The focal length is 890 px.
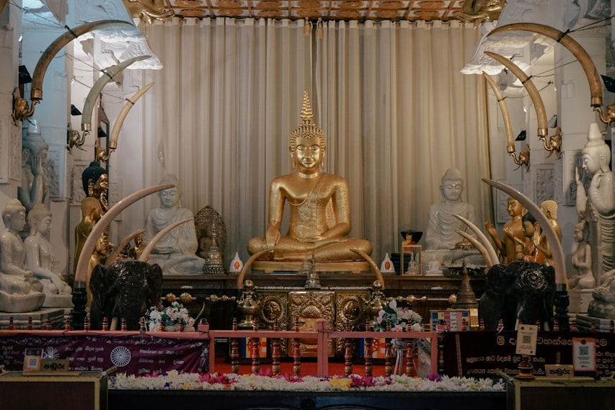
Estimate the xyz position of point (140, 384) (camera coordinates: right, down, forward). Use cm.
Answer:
(-97, 104, 518)

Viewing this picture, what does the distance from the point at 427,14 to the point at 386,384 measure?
740 centimetres

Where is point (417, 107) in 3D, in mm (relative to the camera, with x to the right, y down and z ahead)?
(1459, -1297, 11819)

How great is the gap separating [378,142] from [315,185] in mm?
1620

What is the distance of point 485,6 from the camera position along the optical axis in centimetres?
909

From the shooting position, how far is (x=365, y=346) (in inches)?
224

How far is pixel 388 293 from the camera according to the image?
28.6ft

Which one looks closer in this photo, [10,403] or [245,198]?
[10,403]

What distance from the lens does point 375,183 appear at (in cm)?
1170

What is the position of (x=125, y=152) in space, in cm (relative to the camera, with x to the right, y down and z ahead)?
(-238, -69, 1168)

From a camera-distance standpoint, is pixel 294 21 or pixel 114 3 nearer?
pixel 114 3

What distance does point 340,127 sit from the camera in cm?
1174

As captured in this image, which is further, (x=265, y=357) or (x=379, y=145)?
(x=379, y=145)

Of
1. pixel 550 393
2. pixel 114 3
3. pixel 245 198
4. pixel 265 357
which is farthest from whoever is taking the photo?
pixel 245 198

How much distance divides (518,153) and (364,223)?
2.18m

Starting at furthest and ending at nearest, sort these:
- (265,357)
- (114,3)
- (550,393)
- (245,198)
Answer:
(245,198), (114,3), (265,357), (550,393)

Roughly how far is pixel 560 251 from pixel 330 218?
15.7ft

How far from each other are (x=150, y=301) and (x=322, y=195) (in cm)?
425

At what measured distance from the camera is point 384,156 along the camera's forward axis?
11724mm

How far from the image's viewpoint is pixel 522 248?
9.78 meters

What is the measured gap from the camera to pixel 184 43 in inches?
463

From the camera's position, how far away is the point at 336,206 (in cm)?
1058

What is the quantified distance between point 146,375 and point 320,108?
679cm
